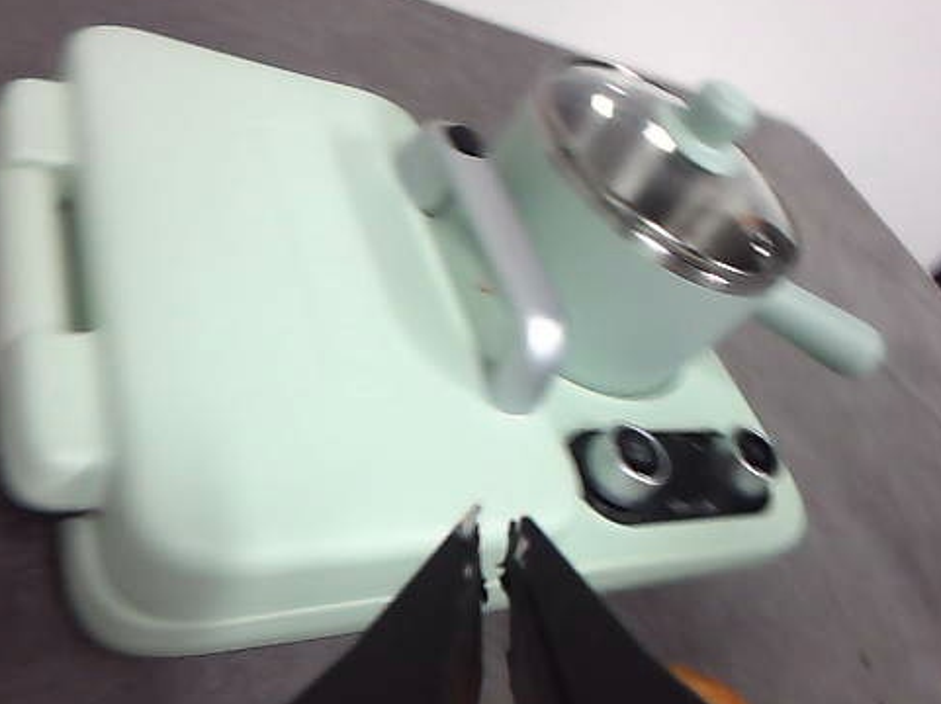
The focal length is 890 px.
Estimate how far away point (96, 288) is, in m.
0.287
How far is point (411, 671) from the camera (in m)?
0.083
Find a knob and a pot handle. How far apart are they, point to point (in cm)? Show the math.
Knob: at (627, 460), depth ≈ 38.3 cm
Pot handle: at (844, 343), depth ≈ 48.2 cm
Difference across the image ≈ 14.1 cm
Depth difference = 48.2 - 38.3 = 9.9 cm
Straight-line distance = √(difference across the image² + depth difference²) = √(14.1² + 9.9²) = 17.2 cm
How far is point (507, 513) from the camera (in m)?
0.307
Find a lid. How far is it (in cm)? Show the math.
Position in the image: (658, 159)
Opposite edges: (586, 60), (784, 274)
Apparent size = √((784 - 586)² + (274 - 60)²) = 292 px
True size ≈ 14.5 cm
Depth = focal length · true size / apparent size = 890 · 14.5 / 292 = 44.2 cm
